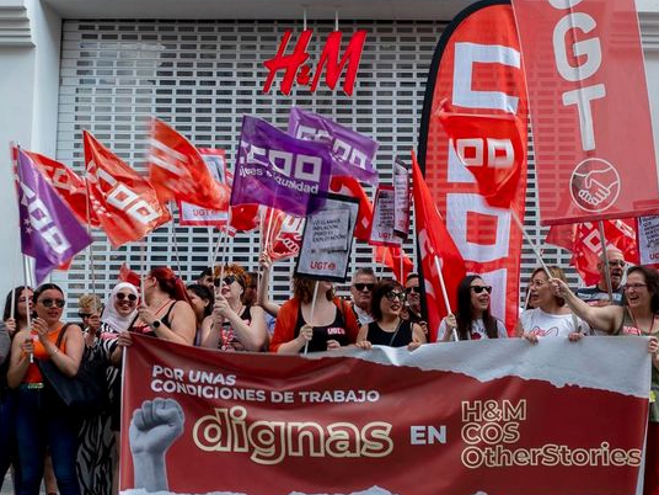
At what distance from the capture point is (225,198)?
900 centimetres

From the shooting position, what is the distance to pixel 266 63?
447 inches

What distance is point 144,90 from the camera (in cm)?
1170

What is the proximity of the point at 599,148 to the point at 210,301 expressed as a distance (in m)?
3.27

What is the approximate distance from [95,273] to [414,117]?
4.44 meters

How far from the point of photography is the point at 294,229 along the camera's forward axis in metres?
9.84

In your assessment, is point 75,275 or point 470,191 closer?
point 470,191

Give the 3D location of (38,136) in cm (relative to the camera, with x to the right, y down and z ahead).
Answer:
(-349, -133, 1097)

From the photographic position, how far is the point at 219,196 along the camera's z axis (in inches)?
344

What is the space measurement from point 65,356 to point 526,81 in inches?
146

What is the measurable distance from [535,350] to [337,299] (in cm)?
164

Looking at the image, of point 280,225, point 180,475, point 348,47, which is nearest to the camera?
point 180,475

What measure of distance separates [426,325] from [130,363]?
7.88 ft

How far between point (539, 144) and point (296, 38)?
6134 mm

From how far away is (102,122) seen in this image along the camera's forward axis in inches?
458

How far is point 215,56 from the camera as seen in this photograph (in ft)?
38.6

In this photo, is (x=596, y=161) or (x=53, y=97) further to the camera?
(x=53, y=97)

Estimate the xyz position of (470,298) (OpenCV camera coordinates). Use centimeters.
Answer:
(98, 36, 642)

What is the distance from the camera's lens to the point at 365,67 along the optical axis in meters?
11.8

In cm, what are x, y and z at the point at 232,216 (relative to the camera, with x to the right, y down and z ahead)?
(-99, -32, 942)

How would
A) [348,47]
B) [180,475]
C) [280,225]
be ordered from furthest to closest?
[348,47]
[280,225]
[180,475]

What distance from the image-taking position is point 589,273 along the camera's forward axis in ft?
31.8

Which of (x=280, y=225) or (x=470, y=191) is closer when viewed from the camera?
(x=470, y=191)
